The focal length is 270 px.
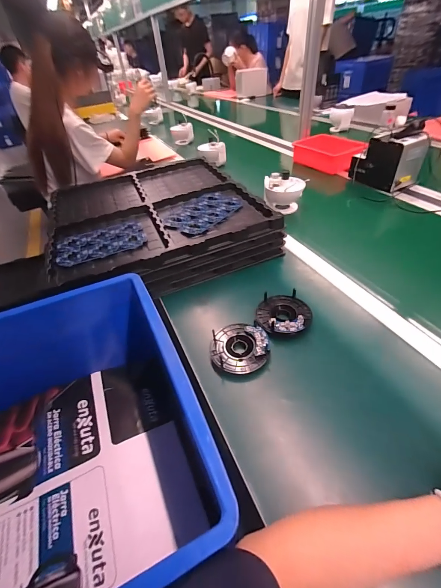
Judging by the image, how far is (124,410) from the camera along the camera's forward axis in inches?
20.72

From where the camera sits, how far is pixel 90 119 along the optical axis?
91.54 inches

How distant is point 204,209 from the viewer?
75.0 cm

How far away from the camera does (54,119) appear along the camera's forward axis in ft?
3.614

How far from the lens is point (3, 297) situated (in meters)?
1.058

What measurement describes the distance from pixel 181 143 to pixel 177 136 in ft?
0.127

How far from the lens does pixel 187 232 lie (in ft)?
2.187

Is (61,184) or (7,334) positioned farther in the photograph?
(61,184)

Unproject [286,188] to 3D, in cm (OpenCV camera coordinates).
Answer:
(19.3, -31.2, 80.6)

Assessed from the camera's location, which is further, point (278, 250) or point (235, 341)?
point (278, 250)

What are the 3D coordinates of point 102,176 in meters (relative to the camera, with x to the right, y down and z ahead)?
(-0.525, -0.519, 1.215)

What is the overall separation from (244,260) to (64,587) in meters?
0.605

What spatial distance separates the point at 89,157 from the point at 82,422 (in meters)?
1.069

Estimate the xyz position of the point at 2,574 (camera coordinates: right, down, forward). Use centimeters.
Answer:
(-29.3, 37.7, 36.8)

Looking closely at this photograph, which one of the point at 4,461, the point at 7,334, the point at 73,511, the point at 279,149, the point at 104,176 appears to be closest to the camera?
the point at 73,511

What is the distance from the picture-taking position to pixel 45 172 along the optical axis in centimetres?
117.8

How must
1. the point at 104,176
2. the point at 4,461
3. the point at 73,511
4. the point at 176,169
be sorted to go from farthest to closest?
the point at 104,176
the point at 176,169
the point at 4,461
the point at 73,511

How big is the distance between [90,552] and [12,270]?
1.125 meters

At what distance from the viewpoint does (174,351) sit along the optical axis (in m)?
0.364

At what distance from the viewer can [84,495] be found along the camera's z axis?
0.426 m

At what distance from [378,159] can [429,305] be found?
20.04 inches

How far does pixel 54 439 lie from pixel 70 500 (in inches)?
4.32

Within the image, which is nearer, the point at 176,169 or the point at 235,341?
the point at 235,341
